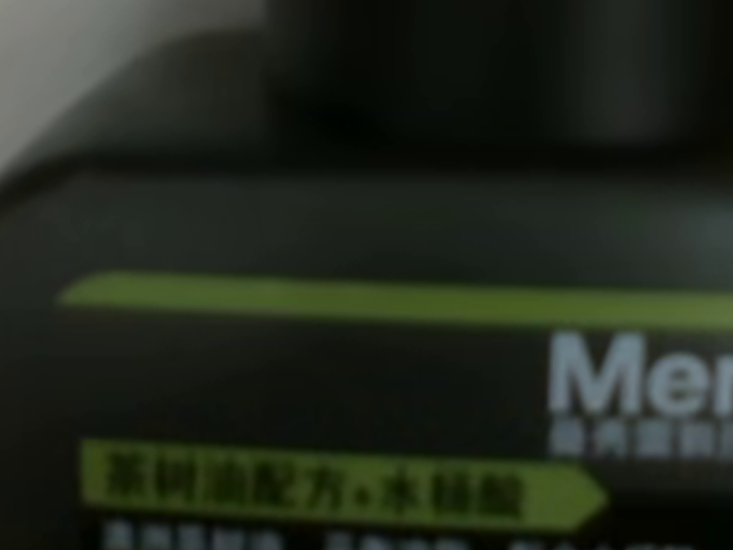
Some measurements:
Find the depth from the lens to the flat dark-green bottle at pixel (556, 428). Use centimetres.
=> approx. 7.1 cm
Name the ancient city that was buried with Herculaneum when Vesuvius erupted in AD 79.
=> The city was Pompeii.
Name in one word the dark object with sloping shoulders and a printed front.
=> Bottle.
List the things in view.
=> A dark bottle with green and pale printing is in view against a plain grey background.
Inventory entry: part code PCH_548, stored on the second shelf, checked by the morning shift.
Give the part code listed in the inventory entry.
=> The code is PCH_548.
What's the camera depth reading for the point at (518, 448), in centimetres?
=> approx. 7.2 cm
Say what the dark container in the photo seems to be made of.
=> It seems to be made of dark plastic.
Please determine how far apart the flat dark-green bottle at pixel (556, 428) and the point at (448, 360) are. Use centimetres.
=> approx. 0.6 cm
